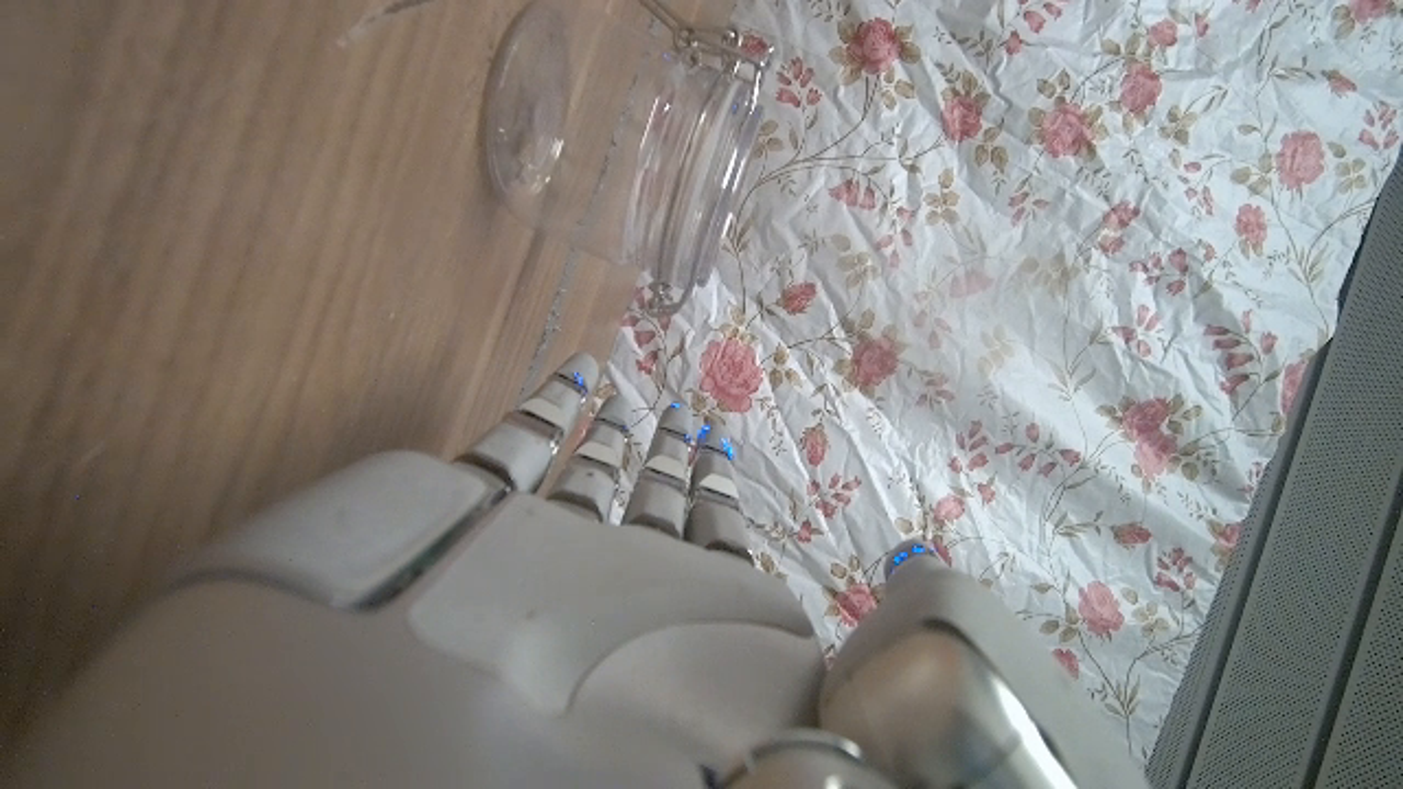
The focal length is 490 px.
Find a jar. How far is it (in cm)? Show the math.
Location: (649, 119)
Endpoints: (490, 90), (738, 189)
Span in pixels = √((738 − 490)² + (189 − 90)²) = 267 px
Actual span ≈ 8.9 cm
Depth = focal length × actual span ÷ span in pixels = 490 × 8.9 ÷ 267 = 16.3 cm
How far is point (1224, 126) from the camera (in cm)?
58.4
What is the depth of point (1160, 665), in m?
0.63
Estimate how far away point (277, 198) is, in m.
0.10
